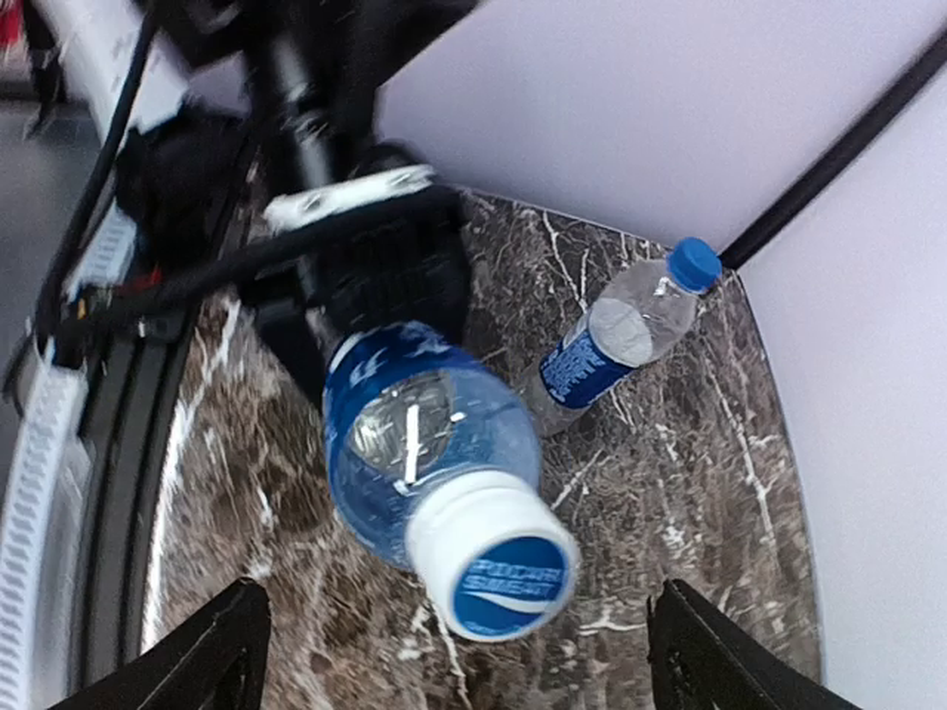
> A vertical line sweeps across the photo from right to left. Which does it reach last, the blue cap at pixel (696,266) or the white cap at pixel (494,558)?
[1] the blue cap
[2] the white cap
2
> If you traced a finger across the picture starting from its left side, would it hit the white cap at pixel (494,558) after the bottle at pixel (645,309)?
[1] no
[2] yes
1
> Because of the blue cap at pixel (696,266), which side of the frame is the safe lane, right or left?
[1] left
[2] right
1
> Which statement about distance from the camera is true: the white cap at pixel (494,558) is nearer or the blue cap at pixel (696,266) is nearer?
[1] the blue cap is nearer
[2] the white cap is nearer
2
